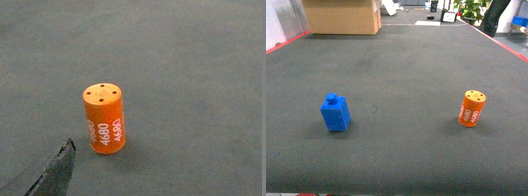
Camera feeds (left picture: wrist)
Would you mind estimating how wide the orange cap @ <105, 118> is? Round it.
4 centimeters.

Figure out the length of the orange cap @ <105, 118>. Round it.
9 centimeters.

